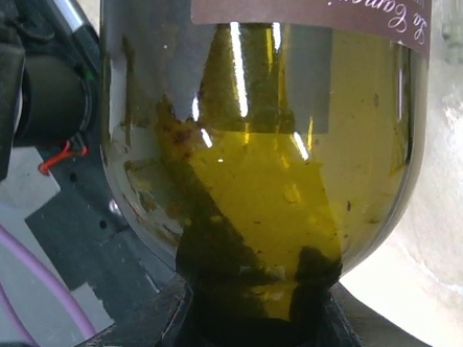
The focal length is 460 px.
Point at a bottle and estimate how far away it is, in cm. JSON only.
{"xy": [268, 93], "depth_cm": 8.1}
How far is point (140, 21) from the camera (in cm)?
8.7
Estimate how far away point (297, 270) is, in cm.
9.6
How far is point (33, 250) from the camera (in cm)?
34.9
